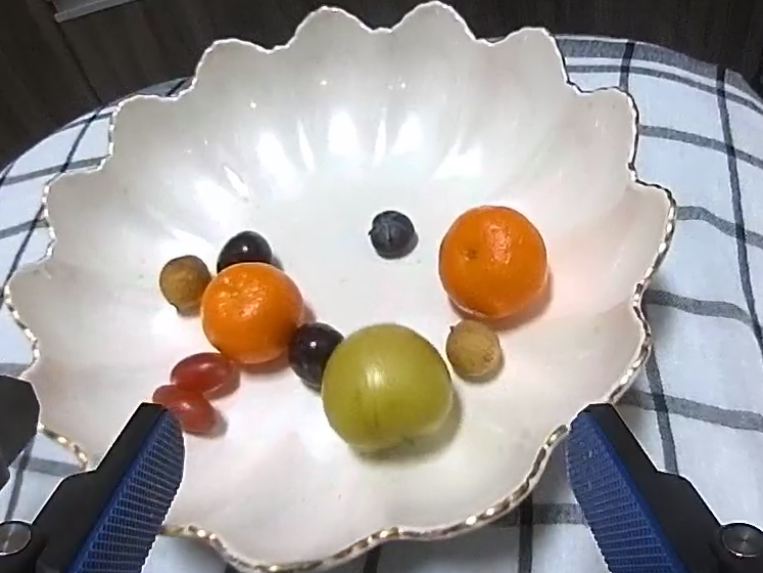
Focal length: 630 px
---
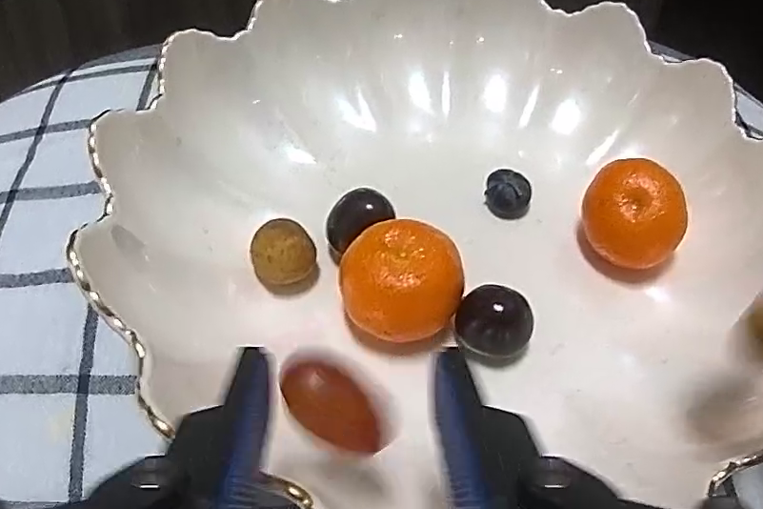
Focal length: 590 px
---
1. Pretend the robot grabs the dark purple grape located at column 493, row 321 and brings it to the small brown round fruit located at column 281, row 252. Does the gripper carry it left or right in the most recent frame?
left
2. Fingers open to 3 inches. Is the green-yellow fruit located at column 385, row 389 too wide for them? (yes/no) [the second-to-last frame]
no
